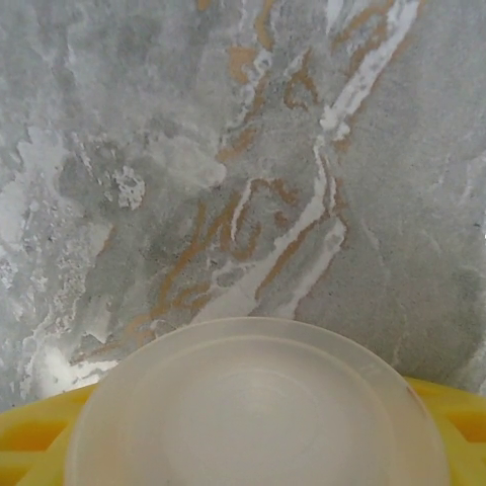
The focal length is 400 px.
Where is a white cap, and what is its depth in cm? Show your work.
Location: (248, 400)
Opposite edges: (88, 401), (419, 401)
Size in the image = 419 - 88 = 331 px
True size ≈ 5.9 cm
Distance = focal length × true size / size in the image = 400 × 5.9 / 331 = 7.1 cm
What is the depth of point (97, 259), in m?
0.09
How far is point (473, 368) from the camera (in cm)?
8.5
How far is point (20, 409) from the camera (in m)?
0.07
